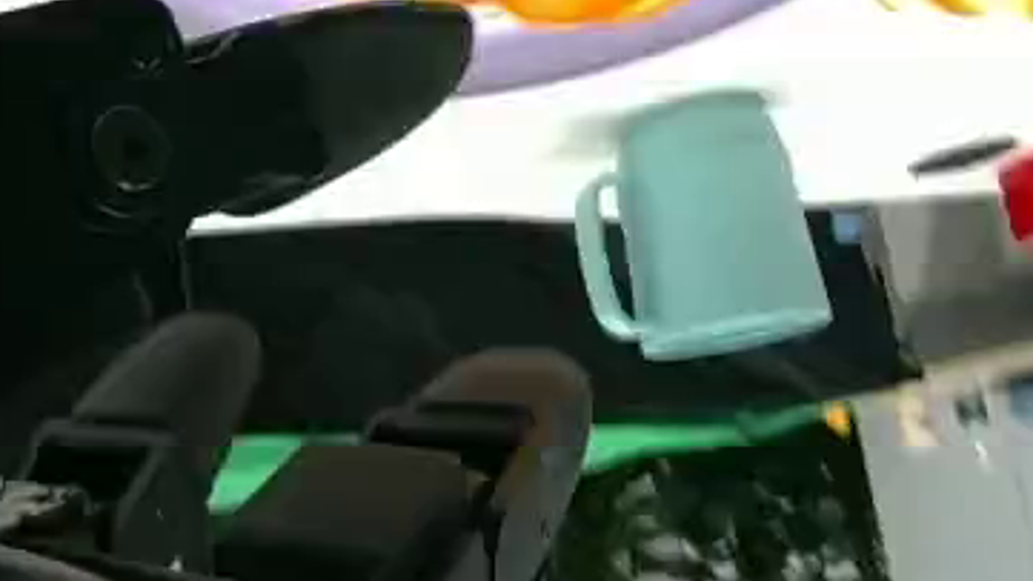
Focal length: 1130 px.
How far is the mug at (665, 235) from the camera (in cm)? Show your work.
True span: about 9.3 cm
Edge pixels: (579, 257), (799, 202)
Span in pixels = sqrt((799 - 579)^2 + (257 - 202)^2) = 227 px
Depth = focal length * true span / span in pixels = 1130 * 9.3 / 227 = 46.3 cm
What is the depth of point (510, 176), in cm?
52.7
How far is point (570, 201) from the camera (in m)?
0.588
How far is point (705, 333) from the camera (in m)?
0.447
